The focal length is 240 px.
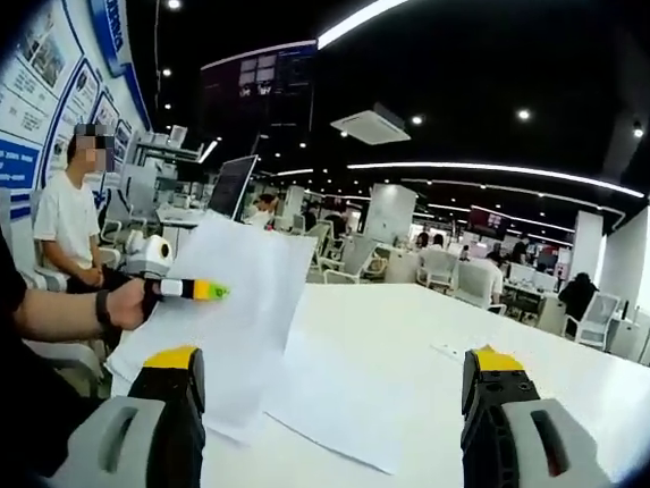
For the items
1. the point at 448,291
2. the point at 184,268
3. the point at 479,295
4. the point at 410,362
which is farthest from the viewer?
the point at 448,291

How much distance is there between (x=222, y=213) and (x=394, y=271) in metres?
3.245

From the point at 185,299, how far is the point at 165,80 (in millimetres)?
4473

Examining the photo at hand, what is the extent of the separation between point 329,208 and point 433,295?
4302 millimetres

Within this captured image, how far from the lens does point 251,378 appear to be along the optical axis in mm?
247

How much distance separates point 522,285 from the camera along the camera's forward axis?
7.127 ft

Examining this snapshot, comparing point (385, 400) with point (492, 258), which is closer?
point (385, 400)

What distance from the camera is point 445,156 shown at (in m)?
3.945

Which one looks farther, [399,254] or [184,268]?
[399,254]

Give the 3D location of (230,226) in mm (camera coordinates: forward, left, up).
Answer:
(383, 160, 30)

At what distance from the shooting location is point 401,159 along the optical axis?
454.9 cm

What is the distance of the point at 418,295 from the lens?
931 millimetres

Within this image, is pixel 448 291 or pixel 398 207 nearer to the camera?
pixel 448 291

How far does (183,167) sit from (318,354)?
5056 millimetres

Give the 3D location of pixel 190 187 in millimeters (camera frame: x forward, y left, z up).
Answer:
(4249, 2778, 1152)

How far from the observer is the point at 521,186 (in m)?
3.725

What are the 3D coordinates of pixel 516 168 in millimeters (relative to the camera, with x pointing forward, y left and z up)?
(2907, -3212, 1290)

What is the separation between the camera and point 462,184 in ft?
15.361

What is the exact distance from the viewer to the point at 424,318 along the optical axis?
25.95 inches

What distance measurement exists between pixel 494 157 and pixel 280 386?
14.893 ft

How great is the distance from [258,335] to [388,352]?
0.269m

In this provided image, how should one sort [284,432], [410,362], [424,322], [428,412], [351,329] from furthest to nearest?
[424,322], [351,329], [410,362], [428,412], [284,432]

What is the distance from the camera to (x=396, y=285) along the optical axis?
1.057m
